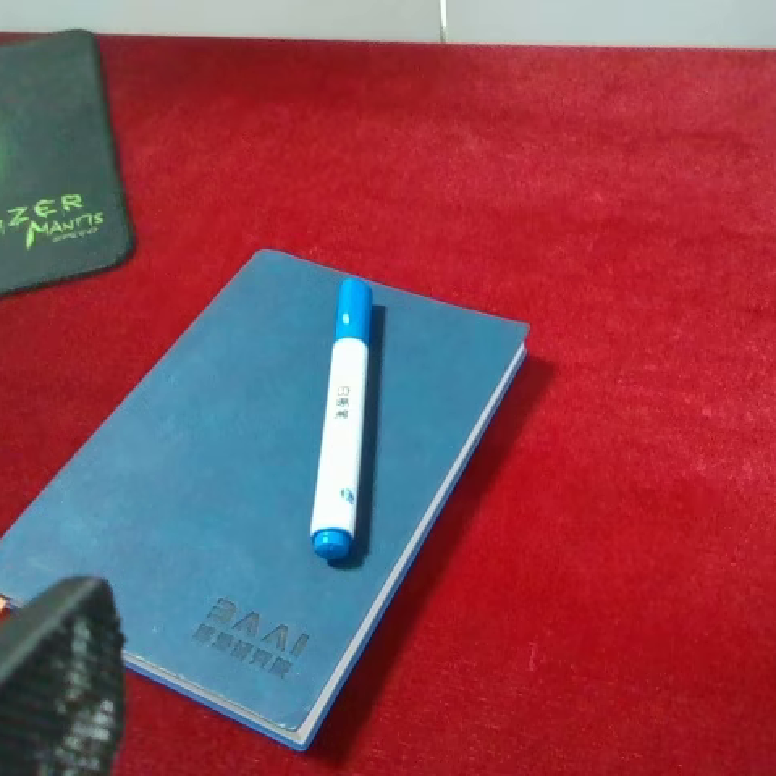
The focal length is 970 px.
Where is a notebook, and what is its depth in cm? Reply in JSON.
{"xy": [206, 487], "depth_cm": 41.1}
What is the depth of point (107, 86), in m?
0.632
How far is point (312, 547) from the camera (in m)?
0.389
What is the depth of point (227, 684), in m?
0.354
